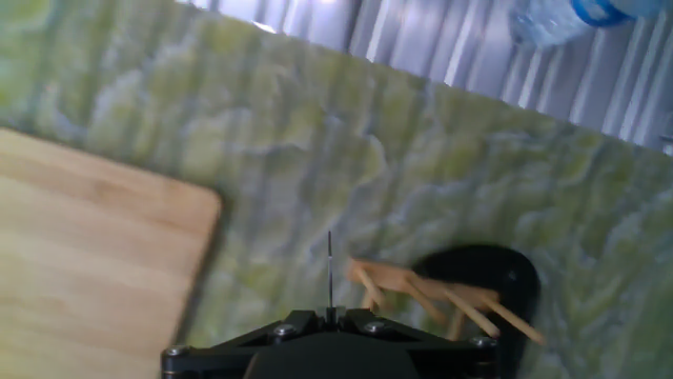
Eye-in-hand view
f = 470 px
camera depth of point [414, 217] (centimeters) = 45.7
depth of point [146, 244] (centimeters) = 40.5
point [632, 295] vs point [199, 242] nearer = point [199, 242]
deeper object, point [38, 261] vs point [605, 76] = point [605, 76]
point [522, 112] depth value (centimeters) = 46.1
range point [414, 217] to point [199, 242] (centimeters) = 20.0
